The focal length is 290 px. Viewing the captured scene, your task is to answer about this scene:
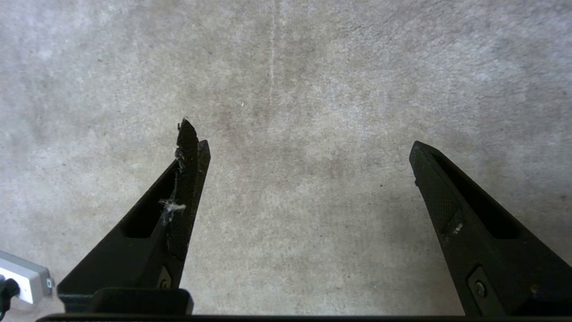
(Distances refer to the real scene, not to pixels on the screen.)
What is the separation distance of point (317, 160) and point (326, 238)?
0.091 m

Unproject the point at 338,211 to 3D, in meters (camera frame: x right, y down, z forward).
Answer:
(0.056, 0.052, 0.319)

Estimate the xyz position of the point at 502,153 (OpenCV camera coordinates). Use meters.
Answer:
(0.193, -0.010, 0.260)

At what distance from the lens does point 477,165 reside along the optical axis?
0.880ft

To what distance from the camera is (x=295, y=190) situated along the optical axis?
0.328 metres

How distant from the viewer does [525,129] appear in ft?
0.820

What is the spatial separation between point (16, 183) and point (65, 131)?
0.155 m

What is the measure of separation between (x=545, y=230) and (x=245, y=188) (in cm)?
30.0

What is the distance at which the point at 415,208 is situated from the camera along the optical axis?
0.965 feet

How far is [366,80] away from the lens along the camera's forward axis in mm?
277

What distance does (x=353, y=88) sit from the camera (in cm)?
28.2

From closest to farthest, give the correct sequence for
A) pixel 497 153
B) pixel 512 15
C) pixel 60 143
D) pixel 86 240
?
pixel 512 15
pixel 497 153
pixel 60 143
pixel 86 240

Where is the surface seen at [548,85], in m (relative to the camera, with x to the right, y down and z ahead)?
(0.214, -0.064, 0.238)

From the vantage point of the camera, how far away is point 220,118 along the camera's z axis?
33.4cm

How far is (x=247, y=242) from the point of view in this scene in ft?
1.208

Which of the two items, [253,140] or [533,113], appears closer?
[533,113]

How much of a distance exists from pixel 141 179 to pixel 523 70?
432 millimetres

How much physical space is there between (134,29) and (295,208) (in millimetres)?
278

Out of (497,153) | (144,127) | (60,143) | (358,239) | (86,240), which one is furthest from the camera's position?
(86,240)

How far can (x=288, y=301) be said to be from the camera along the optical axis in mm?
373

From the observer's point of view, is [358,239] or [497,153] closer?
[497,153]

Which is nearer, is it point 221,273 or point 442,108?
point 442,108

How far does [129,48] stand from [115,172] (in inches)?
6.56
